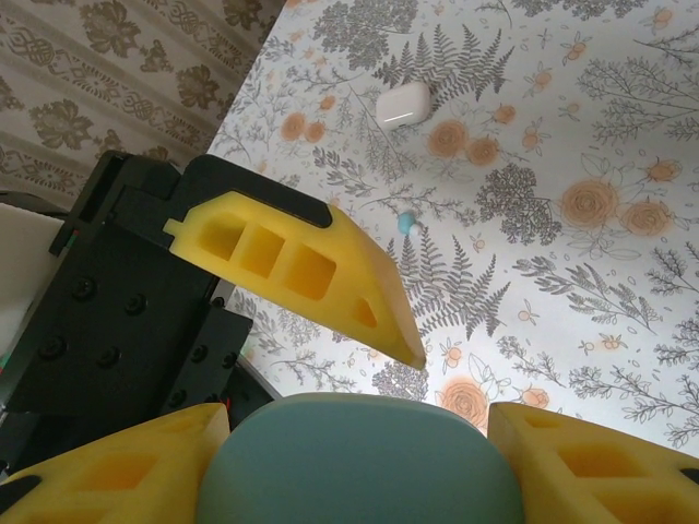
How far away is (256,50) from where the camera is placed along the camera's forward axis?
2.293 ft

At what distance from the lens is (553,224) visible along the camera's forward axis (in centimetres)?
35.4

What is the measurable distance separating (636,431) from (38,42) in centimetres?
72.1

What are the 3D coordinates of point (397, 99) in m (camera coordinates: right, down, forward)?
(0.046, -0.169, 0.444)

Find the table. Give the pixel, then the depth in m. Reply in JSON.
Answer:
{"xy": [612, 131], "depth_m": 0.345}

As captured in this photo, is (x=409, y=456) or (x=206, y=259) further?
(x=206, y=259)

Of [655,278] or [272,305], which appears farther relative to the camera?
[272,305]

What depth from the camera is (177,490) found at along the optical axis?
2.63 inches

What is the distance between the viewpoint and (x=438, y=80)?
44.6 centimetres

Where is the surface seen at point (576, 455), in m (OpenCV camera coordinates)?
(0.037, 0.032, 0.070)

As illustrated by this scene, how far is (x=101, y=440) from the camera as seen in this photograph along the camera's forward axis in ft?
0.244

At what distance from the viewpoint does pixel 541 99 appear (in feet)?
1.255

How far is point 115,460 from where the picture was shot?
7.1cm

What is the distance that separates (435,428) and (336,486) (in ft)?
0.066

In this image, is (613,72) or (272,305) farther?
(272,305)

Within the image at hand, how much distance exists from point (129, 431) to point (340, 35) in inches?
22.15

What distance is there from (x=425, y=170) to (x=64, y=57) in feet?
1.560

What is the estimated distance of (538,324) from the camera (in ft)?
1.125
